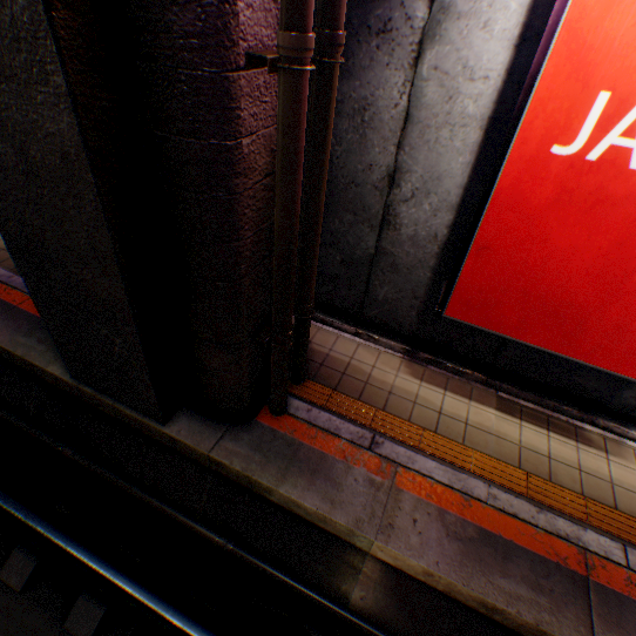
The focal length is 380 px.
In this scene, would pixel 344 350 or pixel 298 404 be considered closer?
pixel 298 404

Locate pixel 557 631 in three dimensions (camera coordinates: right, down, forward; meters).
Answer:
(2.12, 2.78, 3.42)

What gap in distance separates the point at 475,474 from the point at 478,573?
3.32ft

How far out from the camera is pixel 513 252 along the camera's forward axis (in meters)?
3.68

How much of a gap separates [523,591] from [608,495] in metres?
1.70

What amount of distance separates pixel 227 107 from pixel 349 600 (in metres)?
5.02

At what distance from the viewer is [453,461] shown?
4.51 metres

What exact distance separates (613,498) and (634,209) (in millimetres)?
3331

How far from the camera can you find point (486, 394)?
5.34 m

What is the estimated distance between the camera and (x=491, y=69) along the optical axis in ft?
11.3

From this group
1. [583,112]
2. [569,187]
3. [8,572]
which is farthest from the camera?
[8,572]

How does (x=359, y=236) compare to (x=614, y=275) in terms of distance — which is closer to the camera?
(x=614, y=275)

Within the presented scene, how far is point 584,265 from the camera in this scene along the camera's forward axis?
11.4 feet

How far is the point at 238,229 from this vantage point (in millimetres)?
3020

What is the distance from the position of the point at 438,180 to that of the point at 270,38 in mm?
2423

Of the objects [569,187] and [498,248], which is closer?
[569,187]

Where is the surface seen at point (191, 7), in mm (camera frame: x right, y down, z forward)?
(-705, -1734, 2040)

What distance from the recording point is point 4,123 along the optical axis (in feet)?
8.55

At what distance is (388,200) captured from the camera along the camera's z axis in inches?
180

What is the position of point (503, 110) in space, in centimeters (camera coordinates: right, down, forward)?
(181, -202, 358)

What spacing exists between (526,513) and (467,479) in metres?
0.65

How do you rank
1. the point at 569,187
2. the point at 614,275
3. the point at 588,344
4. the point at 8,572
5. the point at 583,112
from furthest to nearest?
the point at 8,572 → the point at 588,344 → the point at 614,275 → the point at 569,187 → the point at 583,112

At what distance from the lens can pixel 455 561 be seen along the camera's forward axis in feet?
12.3
